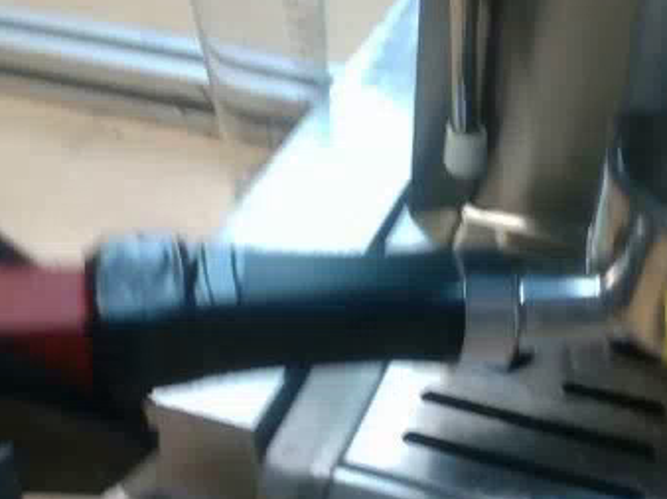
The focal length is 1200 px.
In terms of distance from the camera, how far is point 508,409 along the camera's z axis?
0.330 metres

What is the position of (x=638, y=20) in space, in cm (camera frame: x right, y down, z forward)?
(8.5, -6.4, 32.9)

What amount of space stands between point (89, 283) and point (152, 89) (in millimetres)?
317

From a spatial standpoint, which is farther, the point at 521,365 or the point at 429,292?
the point at 521,365

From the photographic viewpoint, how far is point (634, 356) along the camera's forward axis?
342 millimetres

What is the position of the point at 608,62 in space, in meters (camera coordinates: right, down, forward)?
(0.079, -0.054, 0.341)

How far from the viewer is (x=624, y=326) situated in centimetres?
24.8

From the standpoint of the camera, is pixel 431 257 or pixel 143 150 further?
pixel 143 150

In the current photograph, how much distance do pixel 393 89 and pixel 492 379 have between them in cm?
16.3

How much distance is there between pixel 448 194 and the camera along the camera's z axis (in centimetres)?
39.6

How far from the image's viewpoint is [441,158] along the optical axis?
389 millimetres

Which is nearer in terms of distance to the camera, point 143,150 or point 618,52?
point 618,52

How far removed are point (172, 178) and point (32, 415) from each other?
30.1 centimetres

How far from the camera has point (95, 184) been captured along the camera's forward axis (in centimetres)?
52.0

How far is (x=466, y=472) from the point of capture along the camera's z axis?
12.38 inches

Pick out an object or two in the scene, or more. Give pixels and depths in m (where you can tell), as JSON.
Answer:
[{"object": "drip tray", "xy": [638, 478], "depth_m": 0.309}, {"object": "handle", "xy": [302, 290], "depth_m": 0.235}, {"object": "clear measuring glass", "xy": [259, 4]}, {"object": "steam wand", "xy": [464, 34], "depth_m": 0.347}]

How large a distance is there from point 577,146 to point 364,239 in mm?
79

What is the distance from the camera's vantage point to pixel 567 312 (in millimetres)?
247
